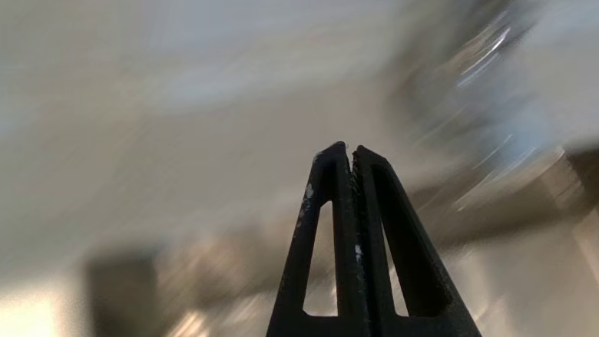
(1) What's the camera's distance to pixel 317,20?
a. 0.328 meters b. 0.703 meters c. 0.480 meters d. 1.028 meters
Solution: a. 0.328 meters
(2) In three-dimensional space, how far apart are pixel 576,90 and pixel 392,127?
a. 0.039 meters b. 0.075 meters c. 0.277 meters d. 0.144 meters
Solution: d. 0.144 meters
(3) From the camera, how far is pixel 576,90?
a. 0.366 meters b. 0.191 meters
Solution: a. 0.366 meters
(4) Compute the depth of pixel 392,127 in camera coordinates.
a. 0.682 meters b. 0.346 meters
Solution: b. 0.346 meters
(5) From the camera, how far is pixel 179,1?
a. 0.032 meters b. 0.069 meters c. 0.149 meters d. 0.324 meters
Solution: d. 0.324 meters
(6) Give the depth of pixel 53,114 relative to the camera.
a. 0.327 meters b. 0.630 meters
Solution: a. 0.327 meters
